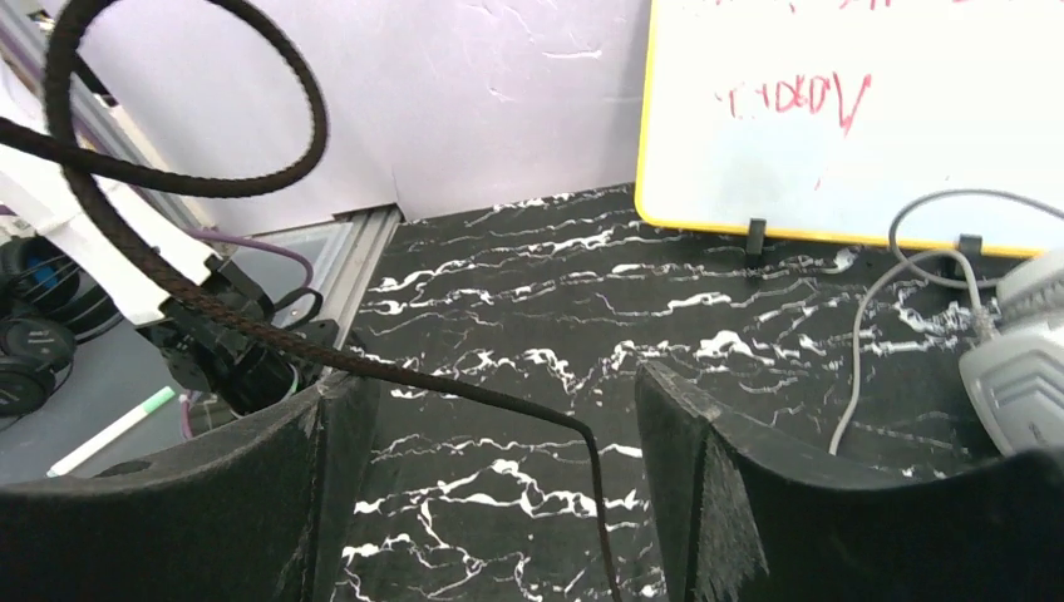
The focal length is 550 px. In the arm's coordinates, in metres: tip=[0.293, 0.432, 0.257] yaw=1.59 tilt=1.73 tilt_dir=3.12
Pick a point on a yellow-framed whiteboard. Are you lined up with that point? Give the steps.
Yellow-framed whiteboard: at (832, 107)
Going straight down, the gripper lands: below the image
Gap right in the image ≈ 0.236 m
Gap up in the image ≈ 0.334 m
Image right, in the arm's axes = (cos(yaw), sin(yaw)) = (cos(1.59), sin(1.59)) = (-0.019, 1.000)
Image up, in the arm's axes = (-sin(yaw), cos(yaw)) = (-1.000, -0.019)
Move = gap right × image right + gap up × image up = 0.236 × (-0.019, 1.000) + 0.334 × (-1.000, -0.019) = (-0.338, 0.230) m
New position = tip + move = (0.293, 0.432) + (-0.338, 0.230) = (-0.045, 0.662) m
Length of the move = √((-0.338)² + 0.230²) = 0.409 m
Lined up (within 0.02 m)? 0.409 ≥ 0.02, so no
